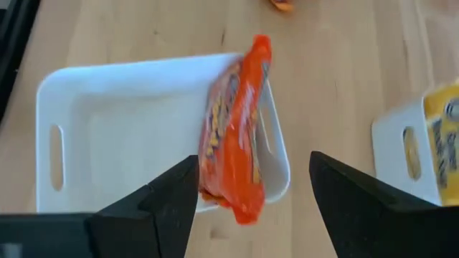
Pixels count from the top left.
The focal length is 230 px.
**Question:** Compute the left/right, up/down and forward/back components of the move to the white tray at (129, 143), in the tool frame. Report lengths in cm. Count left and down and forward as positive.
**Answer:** [+12, +5, +14]

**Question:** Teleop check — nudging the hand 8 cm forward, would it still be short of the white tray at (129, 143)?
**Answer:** yes

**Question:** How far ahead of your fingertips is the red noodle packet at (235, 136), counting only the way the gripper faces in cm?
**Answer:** 6

